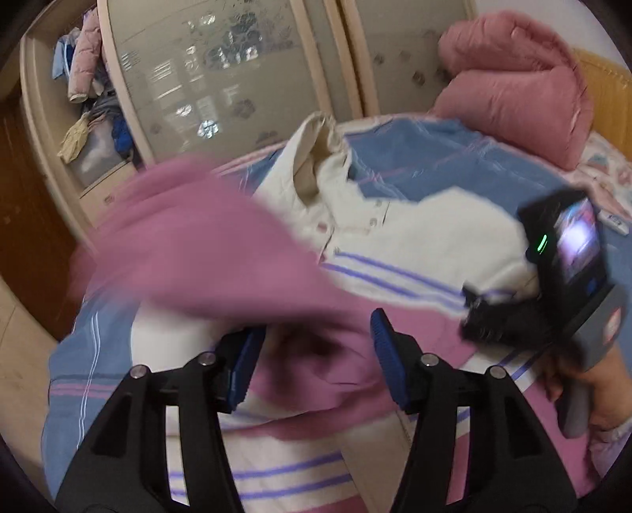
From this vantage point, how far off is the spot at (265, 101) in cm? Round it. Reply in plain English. Maybe 83 cm.
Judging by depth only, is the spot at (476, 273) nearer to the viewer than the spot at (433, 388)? No.
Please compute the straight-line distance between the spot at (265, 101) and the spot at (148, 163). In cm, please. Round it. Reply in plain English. 56 cm
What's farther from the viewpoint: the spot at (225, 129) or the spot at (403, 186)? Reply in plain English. I think the spot at (225, 129).
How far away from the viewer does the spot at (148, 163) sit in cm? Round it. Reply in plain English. Roughly 80 cm.
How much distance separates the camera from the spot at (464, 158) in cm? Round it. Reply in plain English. 50 cm or so.
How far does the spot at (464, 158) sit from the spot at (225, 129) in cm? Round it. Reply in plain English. About 86 cm apart.
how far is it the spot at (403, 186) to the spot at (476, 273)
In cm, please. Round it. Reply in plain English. Estimated: 29 cm.
